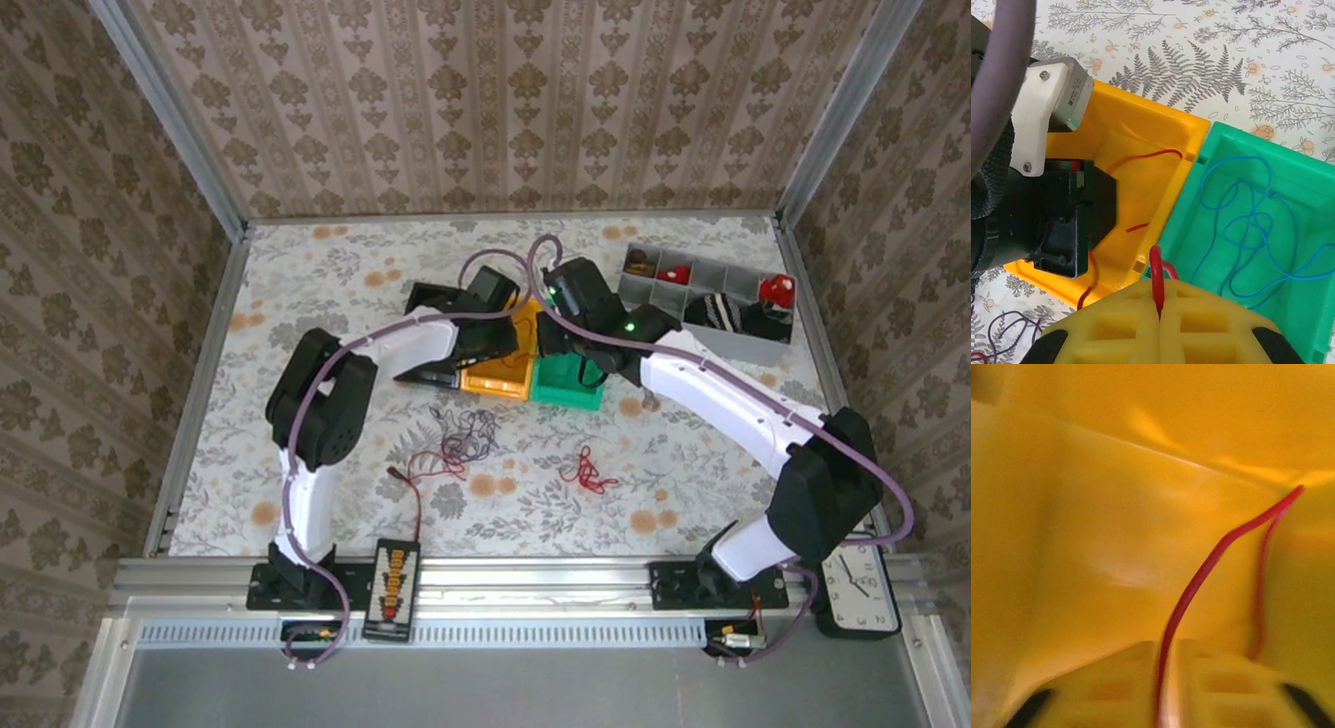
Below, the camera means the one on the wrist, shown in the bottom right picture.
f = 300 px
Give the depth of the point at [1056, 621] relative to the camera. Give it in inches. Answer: About 4.5 inches.
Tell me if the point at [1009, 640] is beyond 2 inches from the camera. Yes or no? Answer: Yes.
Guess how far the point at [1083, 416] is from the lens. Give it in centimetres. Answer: About 11.0 centimetres.
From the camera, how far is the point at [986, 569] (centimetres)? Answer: About 10.7 centimetres.
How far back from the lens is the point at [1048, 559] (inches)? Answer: About 4.4 inches.
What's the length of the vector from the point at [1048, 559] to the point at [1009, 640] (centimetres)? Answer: About 3.3 centimetres.
